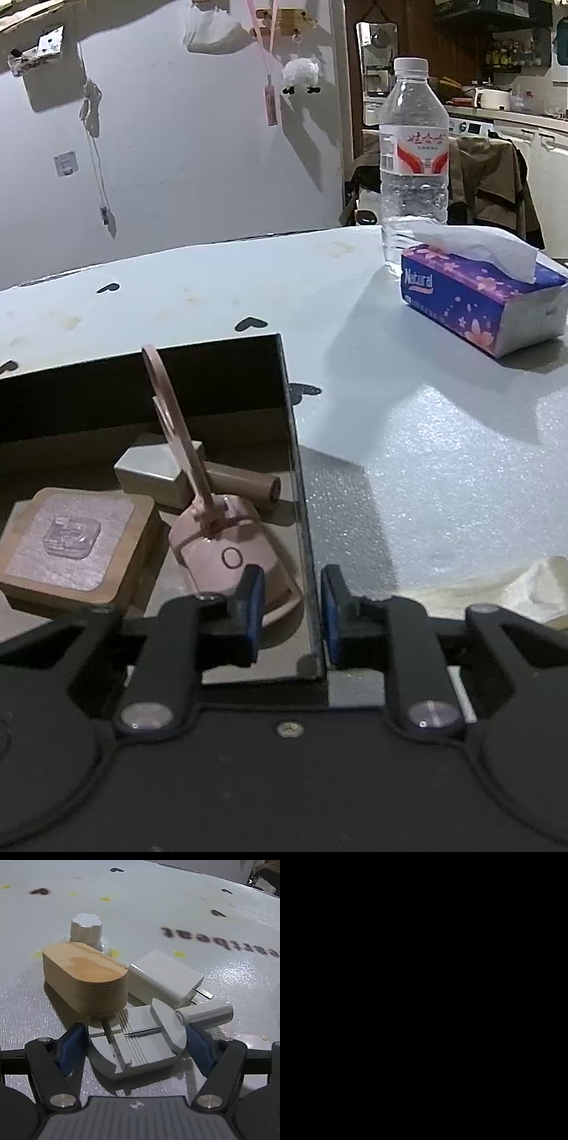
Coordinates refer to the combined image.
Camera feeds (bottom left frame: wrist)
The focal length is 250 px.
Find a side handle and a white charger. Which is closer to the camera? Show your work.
Side handle: pixel (206, 1013), depth ≈ 15.9 cm
White charger: pixel (164, 979), depth ≈ 18.6 cm
Compare the depths: 15.9 < 18.6
Answer: side handle
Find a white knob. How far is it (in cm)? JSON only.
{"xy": [87, 928], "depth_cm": 21.0}
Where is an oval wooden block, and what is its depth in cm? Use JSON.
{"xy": [87, 981], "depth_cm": 13.5}
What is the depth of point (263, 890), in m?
1.08
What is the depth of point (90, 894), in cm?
35.4
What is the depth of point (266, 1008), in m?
0.22
